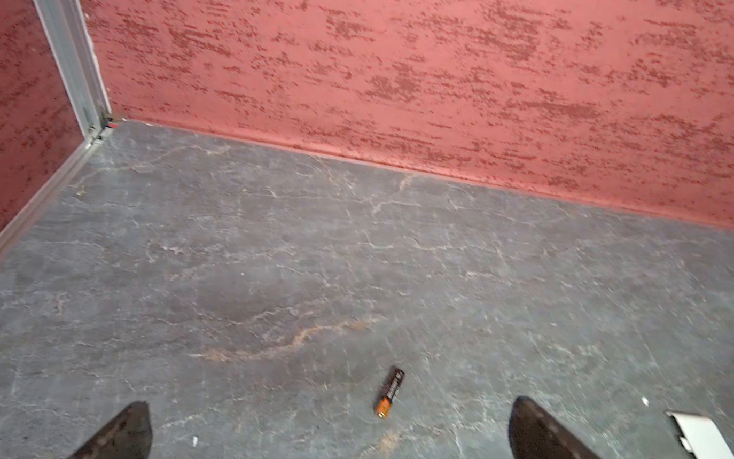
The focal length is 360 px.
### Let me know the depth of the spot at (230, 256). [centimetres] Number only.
39.1

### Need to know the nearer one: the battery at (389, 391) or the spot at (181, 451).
spot at (181, 451)

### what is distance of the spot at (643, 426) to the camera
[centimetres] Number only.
38.3

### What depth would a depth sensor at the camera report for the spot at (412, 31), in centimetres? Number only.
44.2

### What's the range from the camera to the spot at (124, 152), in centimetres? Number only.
45.1

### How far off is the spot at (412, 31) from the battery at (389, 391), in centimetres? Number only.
38.0

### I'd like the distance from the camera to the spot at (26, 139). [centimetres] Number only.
40.2

